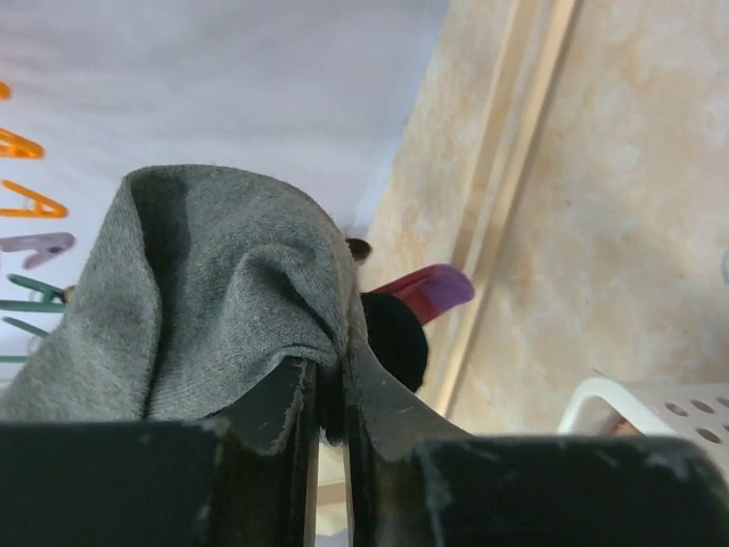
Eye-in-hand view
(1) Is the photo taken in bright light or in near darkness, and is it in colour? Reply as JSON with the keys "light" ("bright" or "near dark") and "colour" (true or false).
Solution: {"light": "bright", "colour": true}
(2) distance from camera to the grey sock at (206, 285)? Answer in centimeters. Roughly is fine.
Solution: Around 13 centimetres.
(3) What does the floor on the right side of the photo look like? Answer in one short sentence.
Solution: It is a beige floor with a mottled, stone-like look.
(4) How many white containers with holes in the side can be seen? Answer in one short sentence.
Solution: There is one, partly in view at the lower right.
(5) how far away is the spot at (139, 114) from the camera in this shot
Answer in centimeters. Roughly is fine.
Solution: Somewhere near 51 centimetres.
